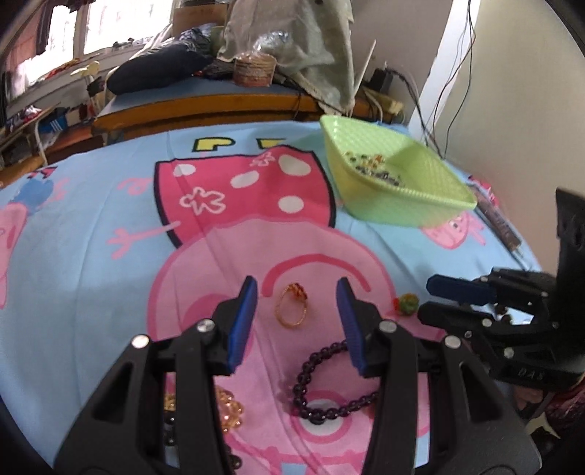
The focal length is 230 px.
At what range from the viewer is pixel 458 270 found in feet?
0.617

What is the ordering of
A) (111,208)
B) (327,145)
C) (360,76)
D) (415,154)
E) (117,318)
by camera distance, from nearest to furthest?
(117,318)
(111,208)
(327,145)
(415,154)
(360,76)

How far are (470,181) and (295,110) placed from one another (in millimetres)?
415

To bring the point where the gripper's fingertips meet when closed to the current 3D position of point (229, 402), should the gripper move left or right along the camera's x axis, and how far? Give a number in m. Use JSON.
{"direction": "left", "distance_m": 0.034}

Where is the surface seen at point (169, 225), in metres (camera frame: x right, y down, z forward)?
(-0.101, -0.005, 0.158)

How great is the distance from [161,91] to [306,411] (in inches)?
19.31

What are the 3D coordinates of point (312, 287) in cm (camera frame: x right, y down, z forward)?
(1.1, 3.8, 14.8)

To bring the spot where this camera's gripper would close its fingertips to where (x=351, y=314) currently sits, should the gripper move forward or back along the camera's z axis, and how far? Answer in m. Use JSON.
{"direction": "back", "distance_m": 0.043}

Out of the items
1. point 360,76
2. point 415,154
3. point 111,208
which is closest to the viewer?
point 111,208

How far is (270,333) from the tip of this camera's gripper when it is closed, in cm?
3.0

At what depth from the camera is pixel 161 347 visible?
0.218 feet

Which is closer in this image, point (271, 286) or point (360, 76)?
point (271, 286)

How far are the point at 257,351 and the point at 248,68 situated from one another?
0.439 metres

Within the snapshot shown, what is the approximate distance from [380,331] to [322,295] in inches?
2.90

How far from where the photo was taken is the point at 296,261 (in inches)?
6.32

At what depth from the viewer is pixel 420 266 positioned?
181mm

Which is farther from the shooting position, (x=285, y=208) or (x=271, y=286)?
(x=285, y=208)

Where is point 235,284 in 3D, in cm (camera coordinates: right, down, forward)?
(-3.9, 3.4, 13.8)

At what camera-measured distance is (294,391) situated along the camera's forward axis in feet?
0.321

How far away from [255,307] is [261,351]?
0.096 ft

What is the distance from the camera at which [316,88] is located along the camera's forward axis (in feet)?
1.255

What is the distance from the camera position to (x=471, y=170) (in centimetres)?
46.5

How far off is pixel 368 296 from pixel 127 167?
280mm

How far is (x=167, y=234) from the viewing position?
152mm

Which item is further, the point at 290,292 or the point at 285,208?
the point at 285,208

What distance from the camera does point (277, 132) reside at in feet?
1.053

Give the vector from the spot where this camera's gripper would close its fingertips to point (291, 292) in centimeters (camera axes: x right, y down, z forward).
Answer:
(-0.2, 0.5, 1.2)
